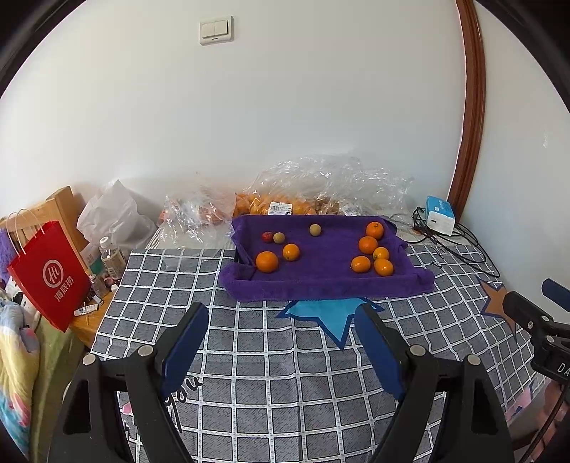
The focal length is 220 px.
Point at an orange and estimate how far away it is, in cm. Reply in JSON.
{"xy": [266, 261], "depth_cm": 38.0}
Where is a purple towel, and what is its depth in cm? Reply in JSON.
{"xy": [333, 249], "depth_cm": 44.3}
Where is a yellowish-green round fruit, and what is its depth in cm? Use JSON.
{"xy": [315, 229], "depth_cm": 47.3}
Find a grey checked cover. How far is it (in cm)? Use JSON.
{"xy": [268, 389], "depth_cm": 22.5}
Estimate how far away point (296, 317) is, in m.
0.320
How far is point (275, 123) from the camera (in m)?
0.512
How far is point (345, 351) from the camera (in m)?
0.269
